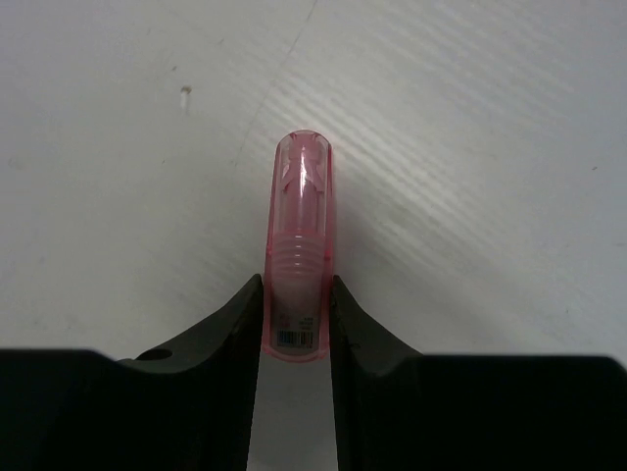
Input: Determine the length of the pink tube. Roughly is fine.
Output: 3 inches
Input: the pink tube, width
Roughly is fine.
Output: 1 inch
